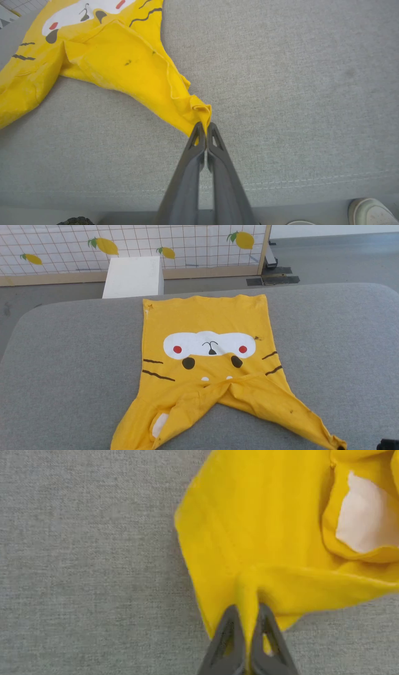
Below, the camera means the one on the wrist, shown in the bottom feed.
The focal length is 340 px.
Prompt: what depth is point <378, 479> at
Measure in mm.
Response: 181 mm

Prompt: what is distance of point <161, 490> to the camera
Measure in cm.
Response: 17.6 cm

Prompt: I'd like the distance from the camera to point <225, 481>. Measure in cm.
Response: 15.1 cm

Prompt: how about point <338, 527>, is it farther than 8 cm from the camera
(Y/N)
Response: Y

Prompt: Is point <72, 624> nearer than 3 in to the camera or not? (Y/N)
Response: N

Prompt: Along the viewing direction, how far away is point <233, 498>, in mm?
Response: 148 mm

